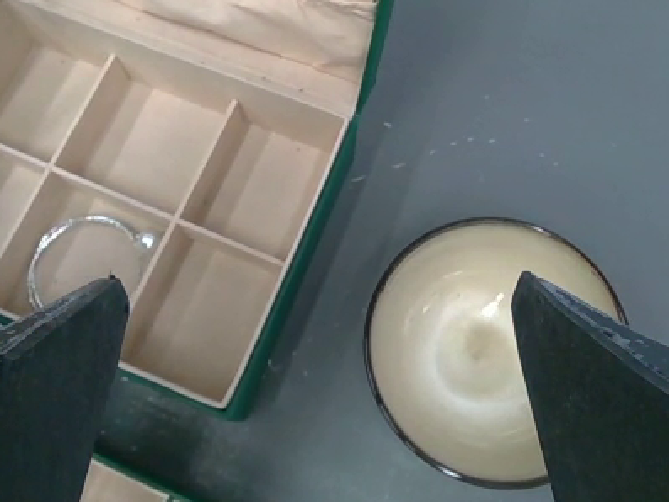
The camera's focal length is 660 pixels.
Estimate the camera's range to the cream bowl at (486, 349).
=> 375 millimeters.
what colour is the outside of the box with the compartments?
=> the outside of the box is green.
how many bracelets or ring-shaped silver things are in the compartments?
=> just one
Estimate how far from the lens the spot at (354, 56) is.
=> 346 millimeters.
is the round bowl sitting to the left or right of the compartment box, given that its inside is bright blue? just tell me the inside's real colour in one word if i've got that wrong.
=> cream
is the spot at (401, 17) behind the spot at (465, 383) depth-wise
(Y/N)
=> Y.
